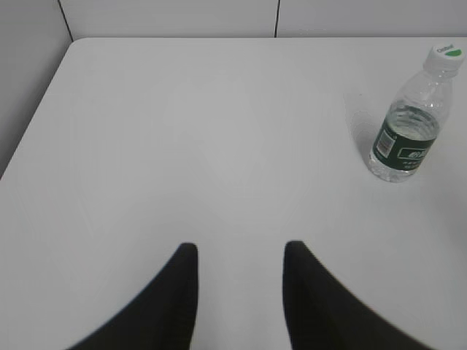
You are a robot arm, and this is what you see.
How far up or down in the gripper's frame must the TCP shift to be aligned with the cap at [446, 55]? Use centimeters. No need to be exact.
up: 4
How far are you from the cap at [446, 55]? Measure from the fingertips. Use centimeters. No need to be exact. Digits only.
34
